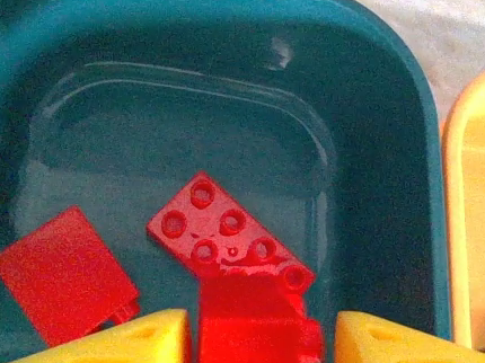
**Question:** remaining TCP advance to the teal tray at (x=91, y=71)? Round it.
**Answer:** ~5 in

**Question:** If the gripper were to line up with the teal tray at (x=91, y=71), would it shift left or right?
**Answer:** Left

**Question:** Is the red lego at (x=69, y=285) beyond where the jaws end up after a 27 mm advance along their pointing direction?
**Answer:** Yes

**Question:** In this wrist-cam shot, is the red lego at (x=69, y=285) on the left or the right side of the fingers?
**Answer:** Left

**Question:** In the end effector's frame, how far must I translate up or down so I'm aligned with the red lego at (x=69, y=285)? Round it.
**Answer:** 1 in down

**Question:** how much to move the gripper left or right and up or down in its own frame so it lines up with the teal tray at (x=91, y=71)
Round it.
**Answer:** 3 in left, 1 in up

